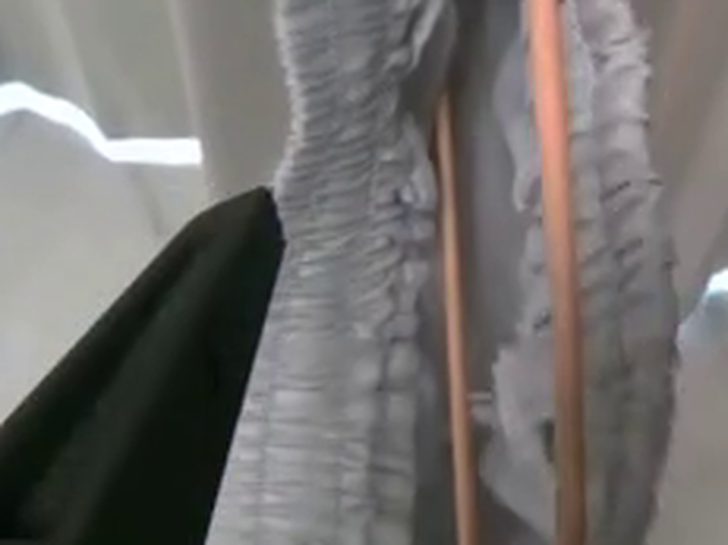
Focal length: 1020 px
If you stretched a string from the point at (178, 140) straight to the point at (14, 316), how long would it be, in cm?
~29.0cm
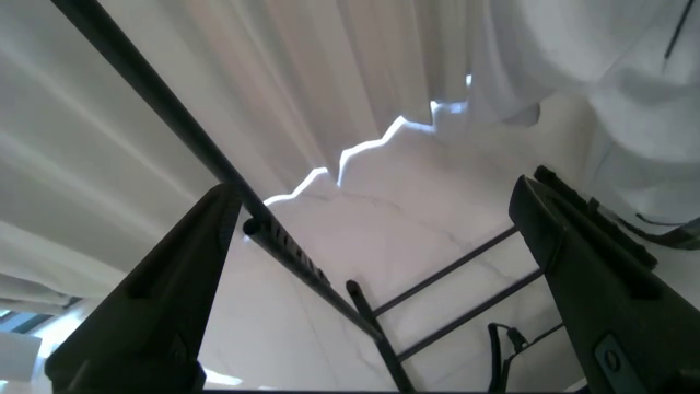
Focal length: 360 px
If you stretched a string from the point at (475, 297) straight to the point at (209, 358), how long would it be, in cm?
~84.0cm
